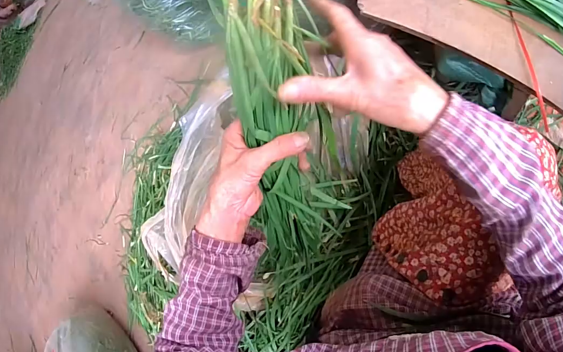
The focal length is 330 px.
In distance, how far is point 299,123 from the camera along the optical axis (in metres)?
0.32

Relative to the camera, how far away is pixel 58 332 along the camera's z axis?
0.85 metres

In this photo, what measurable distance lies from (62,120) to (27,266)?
925 mm

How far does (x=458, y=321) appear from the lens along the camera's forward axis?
335 millimetres

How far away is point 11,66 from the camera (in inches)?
99.88

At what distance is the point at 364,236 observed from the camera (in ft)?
2.22

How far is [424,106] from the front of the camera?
0.717 feet

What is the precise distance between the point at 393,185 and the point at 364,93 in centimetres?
48.6

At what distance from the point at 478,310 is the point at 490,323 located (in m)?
0.03

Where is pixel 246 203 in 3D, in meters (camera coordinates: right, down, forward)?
(-0.035, 0.027, 0.325)

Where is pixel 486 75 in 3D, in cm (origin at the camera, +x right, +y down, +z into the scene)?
(34.9, -18.0, 47.3)

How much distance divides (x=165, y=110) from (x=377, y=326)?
1.07 meters

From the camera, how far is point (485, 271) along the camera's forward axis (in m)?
0.32

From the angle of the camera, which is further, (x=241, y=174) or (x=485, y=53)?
(x=485, y=53)

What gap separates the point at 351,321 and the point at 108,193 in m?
1.17

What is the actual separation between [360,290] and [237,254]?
170mm

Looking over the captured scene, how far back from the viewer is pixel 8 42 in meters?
2.60

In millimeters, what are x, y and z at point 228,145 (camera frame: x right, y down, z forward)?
(-52, -30, 322)

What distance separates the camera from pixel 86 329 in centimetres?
85.3
